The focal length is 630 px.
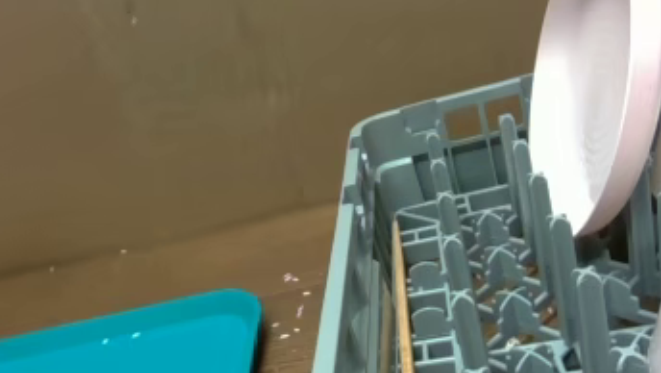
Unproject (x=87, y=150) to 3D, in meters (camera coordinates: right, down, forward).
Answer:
(-0.258, -0.037, 0.652)

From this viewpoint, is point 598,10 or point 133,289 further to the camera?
point 133,289

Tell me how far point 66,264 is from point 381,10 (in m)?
0.453

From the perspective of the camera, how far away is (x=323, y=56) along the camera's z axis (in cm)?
58.9

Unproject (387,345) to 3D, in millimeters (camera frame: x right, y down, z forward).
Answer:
(33, 93, 360)

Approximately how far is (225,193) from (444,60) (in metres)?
0.256

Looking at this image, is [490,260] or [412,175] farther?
[412,175]

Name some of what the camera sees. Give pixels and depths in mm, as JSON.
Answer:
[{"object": "thin tan stick", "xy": [404, 341], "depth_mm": 366}, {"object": "pale pink dish", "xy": [598, 72], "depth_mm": 412}]

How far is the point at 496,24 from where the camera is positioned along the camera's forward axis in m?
0.566

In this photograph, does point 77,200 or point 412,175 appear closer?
point 412,175

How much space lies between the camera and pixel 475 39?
1.878 feet

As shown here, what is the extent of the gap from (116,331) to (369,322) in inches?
10.77

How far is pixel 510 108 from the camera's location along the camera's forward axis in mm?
503

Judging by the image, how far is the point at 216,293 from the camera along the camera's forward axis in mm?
493

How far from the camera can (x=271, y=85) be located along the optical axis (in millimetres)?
604

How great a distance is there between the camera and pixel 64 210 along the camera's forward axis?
68.7 cm

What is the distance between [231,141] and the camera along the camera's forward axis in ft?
2.070

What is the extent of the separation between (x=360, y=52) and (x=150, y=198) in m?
0.273
